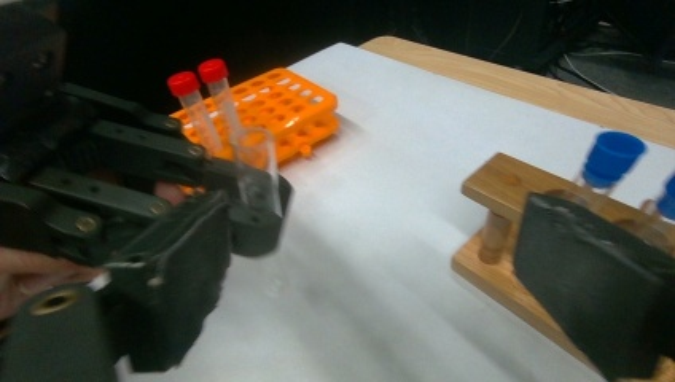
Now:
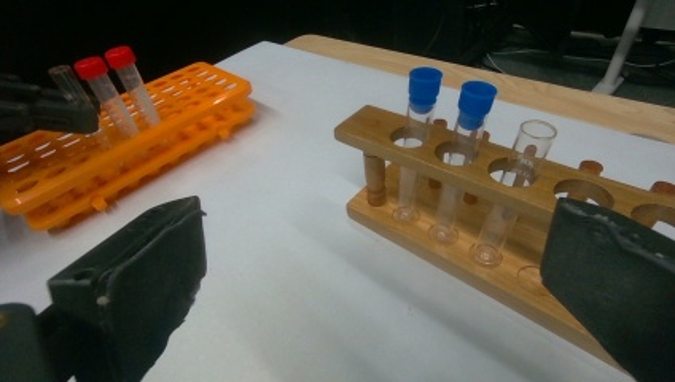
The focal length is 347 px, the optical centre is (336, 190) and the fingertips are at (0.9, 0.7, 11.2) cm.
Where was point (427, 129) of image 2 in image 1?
[598, 203]
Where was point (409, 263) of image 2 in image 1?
[530, 340]
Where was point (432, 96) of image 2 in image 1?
[619, 172]
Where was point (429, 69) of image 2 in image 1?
[621, 138]
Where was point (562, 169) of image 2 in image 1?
out of view
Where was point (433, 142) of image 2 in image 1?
[604, 217]
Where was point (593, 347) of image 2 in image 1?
out of view
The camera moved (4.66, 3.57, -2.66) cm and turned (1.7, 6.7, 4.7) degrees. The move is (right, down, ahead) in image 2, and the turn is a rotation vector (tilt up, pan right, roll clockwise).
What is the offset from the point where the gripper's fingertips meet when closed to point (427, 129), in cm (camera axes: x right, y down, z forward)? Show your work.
In image 1: (598, 203)
Lens distortion: small
Without the rotation = (598, 203) rotated by (-1.7, -6.7, -4.7) degrees = (540, 194)
Disparity in x = 540 - 427 = 113 px
Pixels from centre = 540 - 336 = 204 px
Depth = (focal length × move right - pixels from centre × move ahead) / disparity = (347 × 4.66 - 204 × (-2.66)) / 113 = (1617.02 - (-542.64)) / 113 = 2159.66 / 113 = 19.1 cm
Right of the camera = (x - centre x) × depth / focal length = (427 - 336) × 19.1 / 347 = 5.0 cm
Down from the camera = (y - centre y) × depth / focal length = (129 - 190) × 19.1 / 347 = -3.4 cm
Offset = (right, down, depth) - fingertips = (5.0, -3.4, 19.1) - (0.9, 0.7, 11.2) = (4.1, -4.1, 7.9) cm
Would the fingertips close on that exact spot? no
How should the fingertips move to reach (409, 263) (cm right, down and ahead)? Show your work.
In image 1: (530, 340)
Lens distortion: small
Without the rotation = (530, 340) rotated by (-1.7, -6.7, -4.7) degrees = (493, 329)
Disparity in x = 493 - 409 = 84 px
Pixels from centre = 493 - 336 = 157 px
Depth = (focal length × move right - pixels from centre × move ahead) / disparity = (347 × 4.66 - 157 × (-2.66)) / 84 = (1617.02 - (-417.62)) / 84 = 2034.64 / 84 = 24.2 cm
Right of the camera = (x - centre x) × depth / focal length = (409 - 336) × 24.2 / 347 = 5.1 cm
Down from the camera = (y - centre y) × depth / focal length = (263 - 190) × 24.2 / 347 = 5.1 cm
Offset = (right, down, depth) - fingertips = (5.1, 5.1, 24.2) - (0.9, 0.7, 11.2) = (4.2, 4.4, 13.0) cm
Would the fingertips close on that exact spot? no
